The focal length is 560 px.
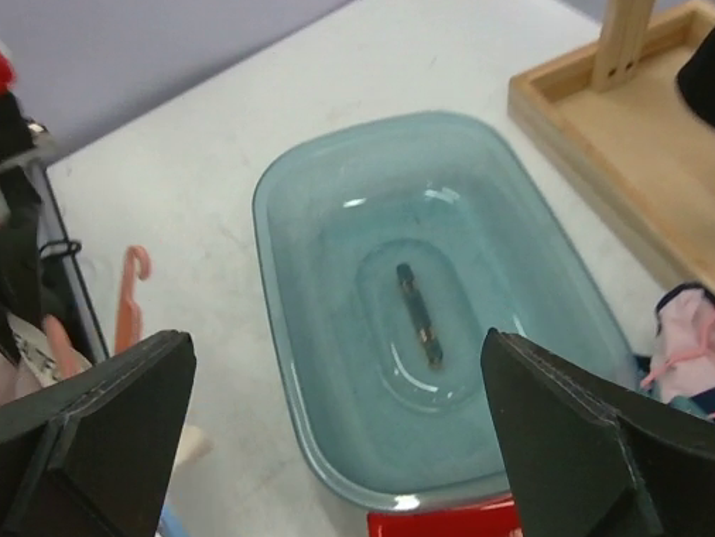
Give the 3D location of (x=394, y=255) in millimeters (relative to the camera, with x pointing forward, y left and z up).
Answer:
(569, -38, 14)

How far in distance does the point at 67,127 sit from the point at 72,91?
0.06m

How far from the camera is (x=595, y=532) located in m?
0.09

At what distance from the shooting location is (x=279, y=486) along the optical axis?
467mm

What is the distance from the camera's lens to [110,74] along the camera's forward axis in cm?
71.2

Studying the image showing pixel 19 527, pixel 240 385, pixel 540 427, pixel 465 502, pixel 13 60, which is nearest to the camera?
pixel 19 527

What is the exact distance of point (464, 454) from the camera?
456 mm

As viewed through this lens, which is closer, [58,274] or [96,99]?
[58,274]

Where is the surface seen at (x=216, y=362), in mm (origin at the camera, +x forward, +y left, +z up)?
(540, 138, -92)

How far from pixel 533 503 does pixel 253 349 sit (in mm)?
449

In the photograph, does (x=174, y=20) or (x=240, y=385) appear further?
(x=174, y=20)

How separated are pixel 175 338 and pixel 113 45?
0.68 m

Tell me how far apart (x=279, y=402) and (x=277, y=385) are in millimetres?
17

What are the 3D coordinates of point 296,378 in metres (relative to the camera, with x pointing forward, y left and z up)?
(0.419, 0.047, -0.082)

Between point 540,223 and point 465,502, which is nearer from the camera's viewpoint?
point 465,502

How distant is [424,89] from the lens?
0.69 metres

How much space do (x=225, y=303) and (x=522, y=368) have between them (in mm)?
487

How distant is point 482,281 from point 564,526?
44.5 cm

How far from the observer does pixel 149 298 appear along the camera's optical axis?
0.59 meters

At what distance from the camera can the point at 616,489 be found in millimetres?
81

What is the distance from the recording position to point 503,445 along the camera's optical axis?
0.13 m

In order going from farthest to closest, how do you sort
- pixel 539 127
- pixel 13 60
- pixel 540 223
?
1. pixel 13 60
2. pixel 539 127
3. pixel 540 223

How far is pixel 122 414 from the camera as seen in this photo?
0.332 ft
